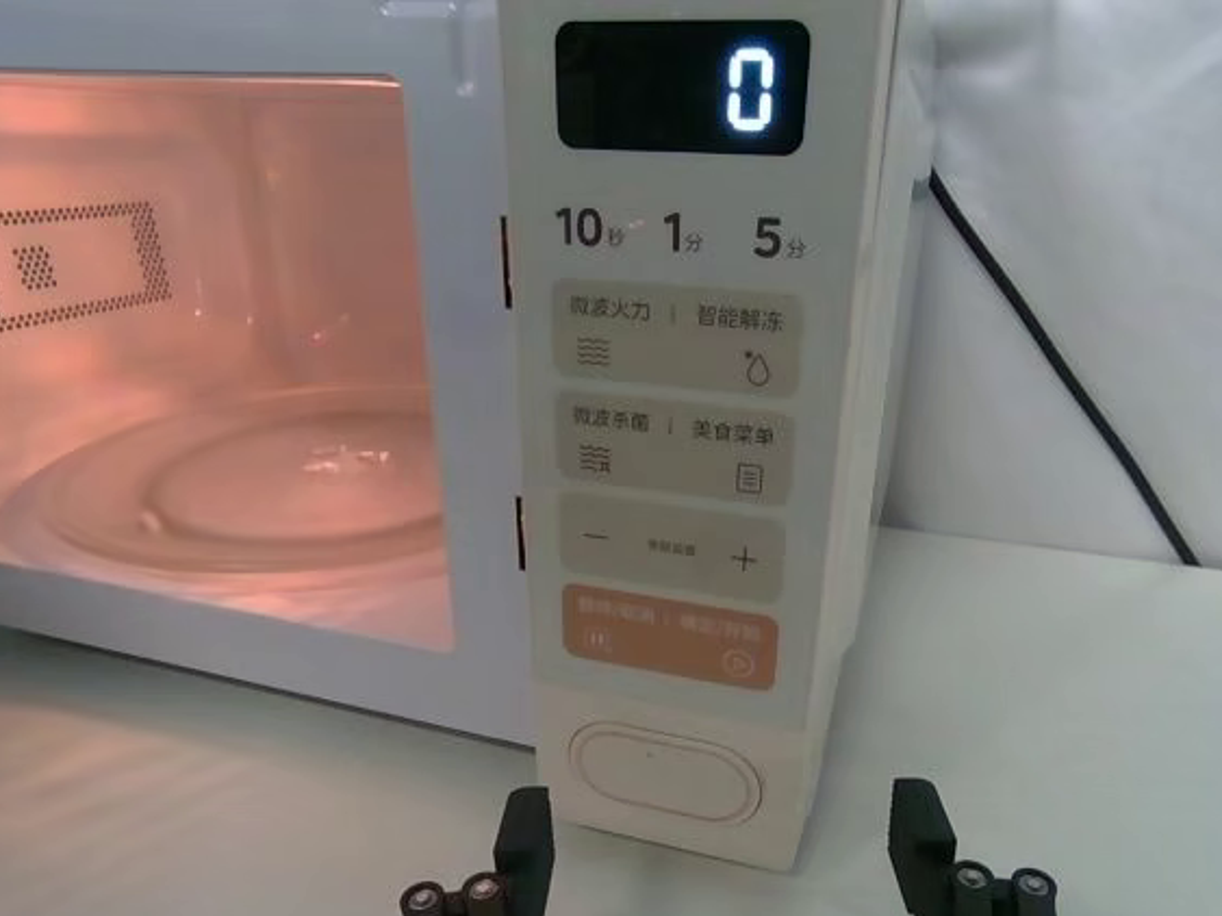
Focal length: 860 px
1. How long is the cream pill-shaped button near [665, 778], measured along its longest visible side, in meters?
About 0.057 m.
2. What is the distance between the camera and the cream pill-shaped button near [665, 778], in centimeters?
About 24.7 cm.
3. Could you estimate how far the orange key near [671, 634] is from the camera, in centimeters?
About 22.5 cm.
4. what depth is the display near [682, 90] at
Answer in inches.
About 6.8 in.
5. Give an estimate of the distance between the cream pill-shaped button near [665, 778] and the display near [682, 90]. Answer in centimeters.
About 17.7 cm.
